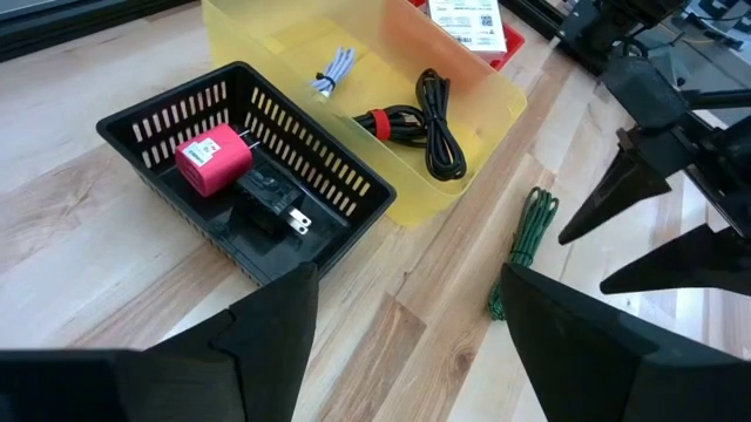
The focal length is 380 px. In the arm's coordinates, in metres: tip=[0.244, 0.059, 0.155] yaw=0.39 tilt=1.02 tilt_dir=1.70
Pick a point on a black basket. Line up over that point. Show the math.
Black basket: at (230, 97)
Where the gripper would land: (293, 388)
Error right in the image: about -0.083 m
Error up in the image: about 0.190 m
Image right, in the arm's axes = (cos(yaw), sin(yaw)) = (cos(0.39), sin(0.39)) = (0.925, 0.380)
Image up, in the arm's axes = (-sin(yaw), cos(yaw)) = (-0.380, 0.925)
Move = error right * image right + error up * image up = -0.083 * (0.925, 0.380) + 0.190 * (-0.380, 0.925) = (-0.149, 0.144) m
Target = tip + move = (0.244, 0.059) + (-0.149, 0.144) = (0.095, 0.203) m
Length of the move = sqrt((-0.149)^2 + 0.144^2) = 0.207 m
Already lined up (within 0.02 m)? 0.207 >= 0.02, so no
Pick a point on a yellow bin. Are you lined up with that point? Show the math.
Yellow bin: at (277, 34)
Where the gripper would land: (293, 388)
Error right in the image: about -0.065 m
Error up in the image: about 0.326 m
Image right, in the arm's axes = (cos(yaw), sin(yaw)) = (cos(0.39), sin(0.39)) = (0.925, 0.380)
Image up, in the arm's axes = (-sin(yaw), cos(yaw)) = (-0.380, 0.925)
Move = error right * image right + error up * image up = -0.065 * (0.925, 0.380) + 0.326 * (-0.380, 0.925) = (-0.184, 0.277) m
Target = tip + move = (0.244, 0.059) + (-0.184, 0.277) = (0.060, 0.336) m
Length of the move = sqrt((-0.184)^2 + 0.277^2) = 0.333 m
Lined up (within 0.02 m)? 0.333 >= 0.02, so no
